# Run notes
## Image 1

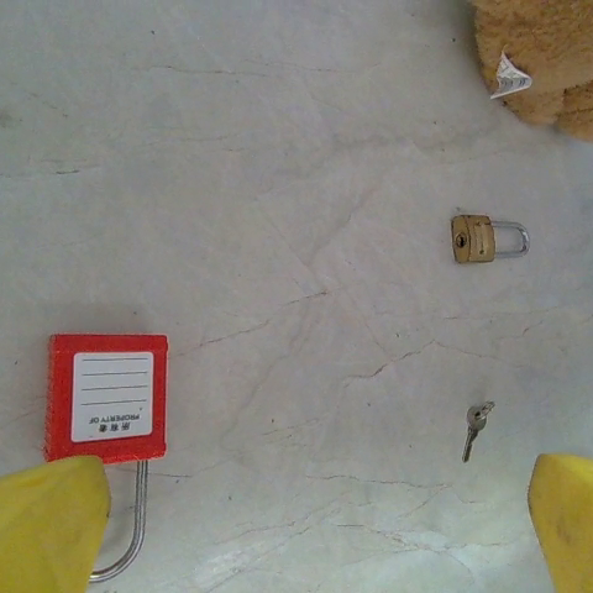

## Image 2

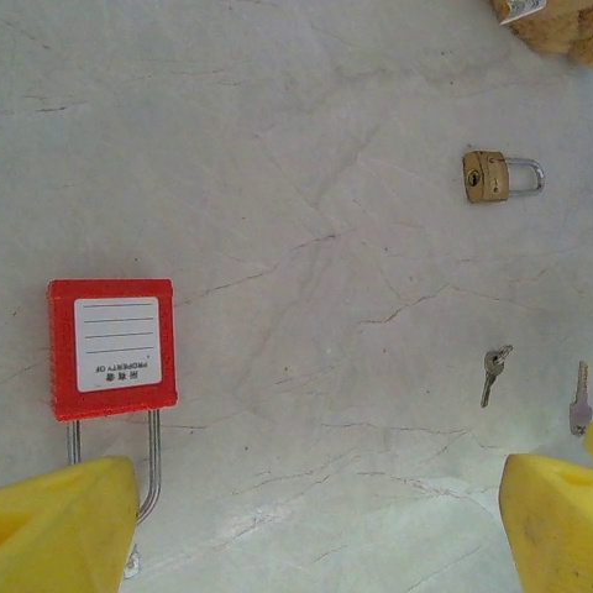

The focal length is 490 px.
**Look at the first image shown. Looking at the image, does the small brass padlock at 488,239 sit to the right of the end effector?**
yep

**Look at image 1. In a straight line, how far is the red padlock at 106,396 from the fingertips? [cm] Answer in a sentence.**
The red padlock at 106,396 lies roughly 10.5 centimetres from the fingertips.

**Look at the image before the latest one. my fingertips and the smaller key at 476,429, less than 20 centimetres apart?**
nope

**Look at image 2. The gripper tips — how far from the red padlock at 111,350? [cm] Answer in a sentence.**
The distance from the fingertips to the red padlock at 111,350 is 9.7 centimetres.

